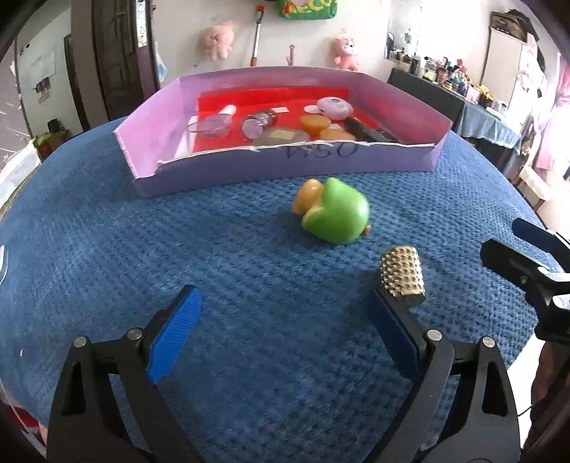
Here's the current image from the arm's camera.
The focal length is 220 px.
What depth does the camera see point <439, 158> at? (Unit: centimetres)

24.1

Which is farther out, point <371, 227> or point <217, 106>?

point <217, 106>

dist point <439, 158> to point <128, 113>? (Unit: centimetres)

107.9

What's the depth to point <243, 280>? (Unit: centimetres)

12.3

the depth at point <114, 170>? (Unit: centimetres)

20.3

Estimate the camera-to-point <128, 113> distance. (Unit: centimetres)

68.9

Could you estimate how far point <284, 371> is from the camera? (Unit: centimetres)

8.9

